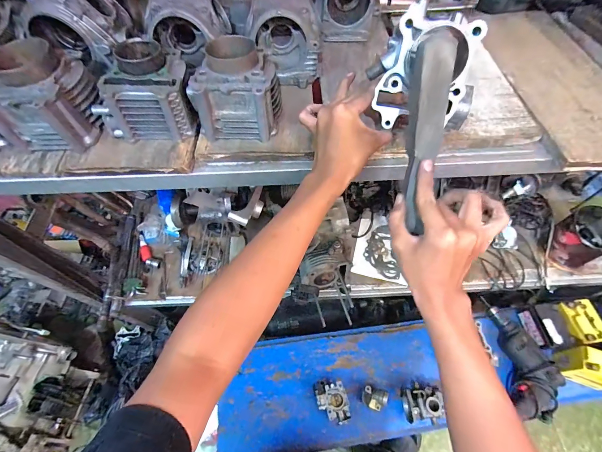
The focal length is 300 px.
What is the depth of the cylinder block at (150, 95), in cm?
40.3
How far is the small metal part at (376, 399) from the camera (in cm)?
77.5
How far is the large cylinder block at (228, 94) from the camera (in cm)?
41.2
